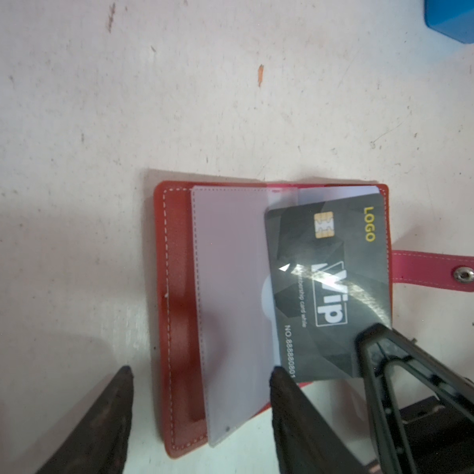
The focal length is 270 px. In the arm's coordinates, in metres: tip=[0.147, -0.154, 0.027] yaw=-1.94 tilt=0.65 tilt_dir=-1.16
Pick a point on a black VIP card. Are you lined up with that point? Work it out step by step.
Black VIP card: pixel (327, 239)
Spot straight below the gripper: (183, 368)
Gap right in the image ≈ 0.066 m
Gap up in the image ≈ 0.048 m
Image right, in the arm's axes = (cos(yaw), sin(yaw)) = (cos(-1.94), sin(-1.94)) = (-0.361, -0.933)
Image up, in the arm's axes = (-sin(yaw), cos(yaw)) = (0.933, -0.361)
Move = gap right * image right + gap up * image up = 0.066 * (-0.361, -0.933) + 0.048 * (0.933, -0.361) = (0.021, -0.079) m
Goal = tip + move = (0.147, -0.154) + (0.021, -0.079) = (0.168, -0.233) m
Distance to move = sqrt(0.021^2 + (-0.079)^2) = 0.082 m
Lined up (within 0.02 m)? 0.082 >= 0.02, so no
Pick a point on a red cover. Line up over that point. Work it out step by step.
Red cover: pixel (427, 269)
Spot straight below the gripper: (183, 368)
Gap right in the image ≈ 0.163 m
Gap up in the image ≈ 0.029 m
Image right, in the arm's axes = (cos(yaw), sin(yaw)) = (cos(-1.94), sin(-1.94)) = (-0.361, -0.933)
Image up, in the arm's axes = (-sin(yaw), cos(yaw)) = (0.933, -0.361)
Move = gap right * image right + gap up * image up = 0.163 * (-0.361, -0.933) + 0.029 * (0.933, -0.361) = (-0.032, -0.163) m
Goal = tip + move = (0.147, -0.154) + (-0.032, -0.163) = (0.115, -0.317) m
Distance to move = sqrt((-0.032)^2 + (-0.163)^2) = 0.166 m
Lined up before the move (within 0.02 m)? 0.166 >= 0.02, so no
